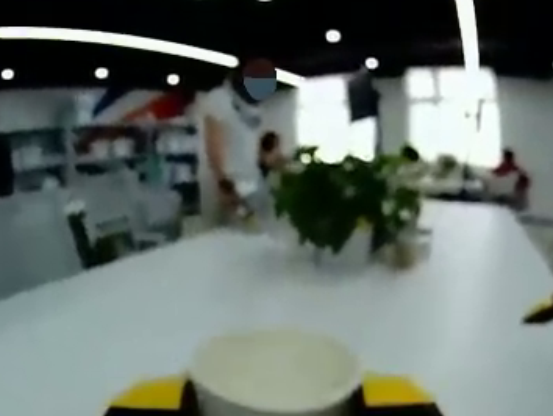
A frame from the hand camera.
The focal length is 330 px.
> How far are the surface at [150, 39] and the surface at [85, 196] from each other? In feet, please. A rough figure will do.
7ft
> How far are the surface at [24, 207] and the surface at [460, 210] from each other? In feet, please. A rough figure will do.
6ft
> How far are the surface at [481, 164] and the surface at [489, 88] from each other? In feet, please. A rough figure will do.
4ft
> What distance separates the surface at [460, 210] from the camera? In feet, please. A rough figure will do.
5ft
